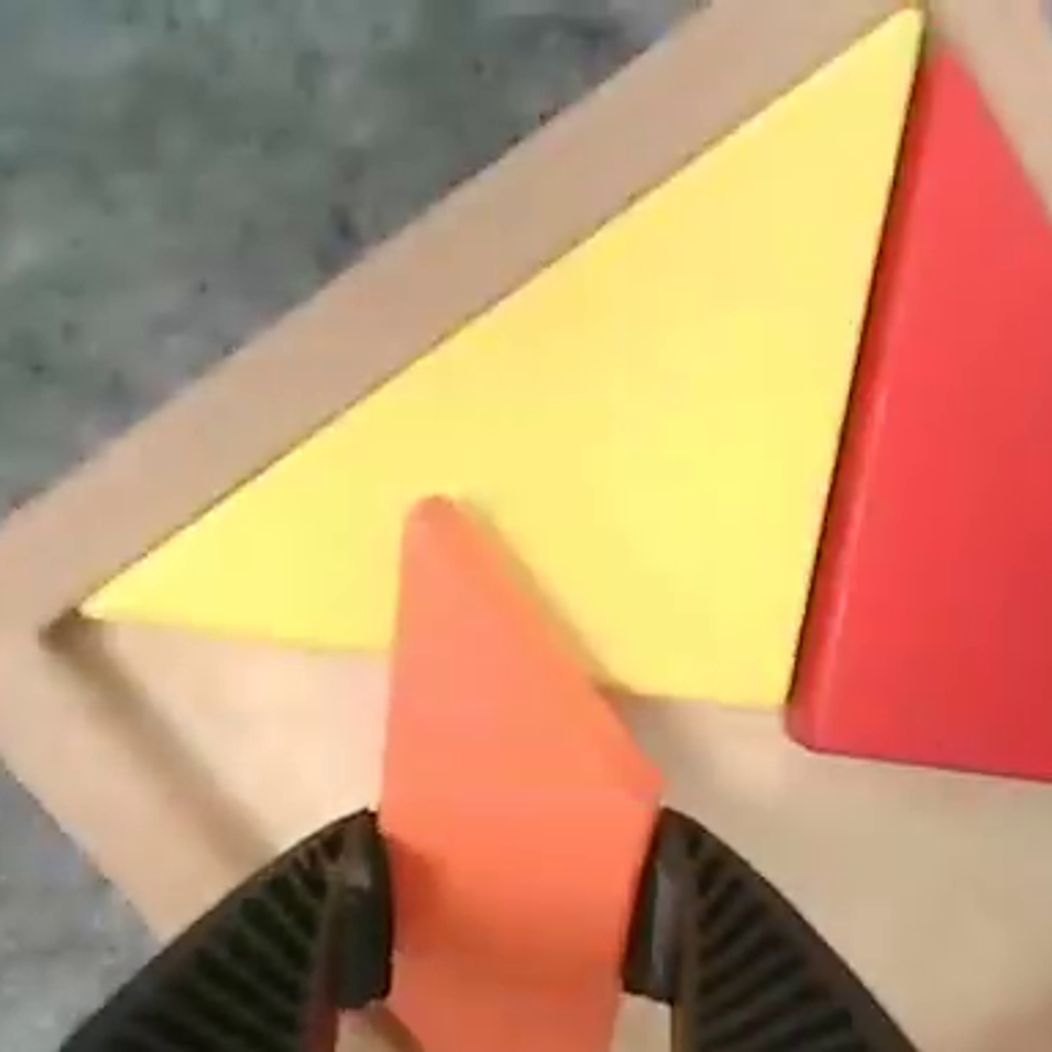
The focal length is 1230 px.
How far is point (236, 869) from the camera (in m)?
0.121
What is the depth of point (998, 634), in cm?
12.9
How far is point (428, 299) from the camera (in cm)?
11.6
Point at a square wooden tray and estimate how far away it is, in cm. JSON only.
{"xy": [26, 689], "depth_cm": 11.5}
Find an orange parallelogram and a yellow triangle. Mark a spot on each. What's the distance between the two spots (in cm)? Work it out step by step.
Orange parallelogram: pixel (502, 795), depth ≈ 11.4 cm
Yellow triangle: pixel (598, 442), depth ≈ 11.9 cm
Offset in the image plane ≈ 3.5 cm
Depth offset = 11.9 - 11.4 = 0.5 cm
Straight-line distance = √(offset in the image plane² + depth offset²) = √(3.5² + 0.5²) = 3.5 cm
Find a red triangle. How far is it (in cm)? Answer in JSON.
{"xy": [1009, 549], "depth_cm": 12.7}
